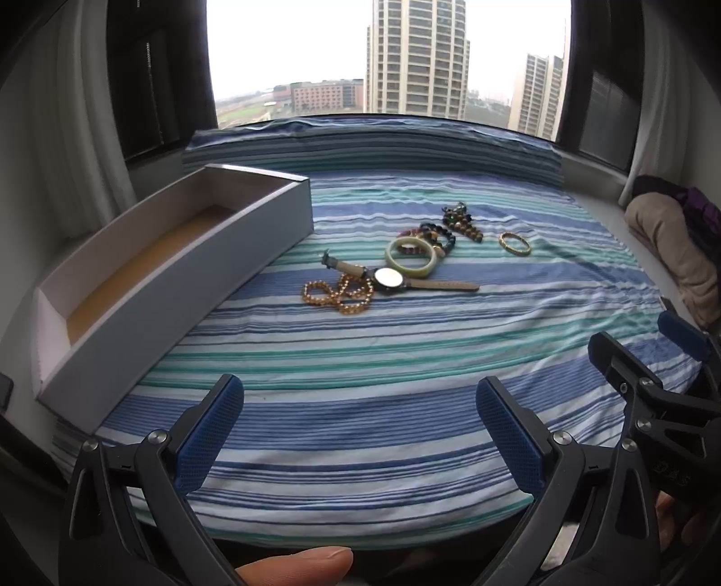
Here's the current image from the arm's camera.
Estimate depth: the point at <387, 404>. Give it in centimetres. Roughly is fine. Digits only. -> 23
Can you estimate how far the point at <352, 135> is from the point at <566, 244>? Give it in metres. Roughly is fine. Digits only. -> 0.54
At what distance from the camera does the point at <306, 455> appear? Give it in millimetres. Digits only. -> 198
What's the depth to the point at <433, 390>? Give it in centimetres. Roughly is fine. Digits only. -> 24
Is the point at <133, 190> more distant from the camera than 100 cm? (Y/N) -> N
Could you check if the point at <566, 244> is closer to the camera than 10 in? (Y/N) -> N
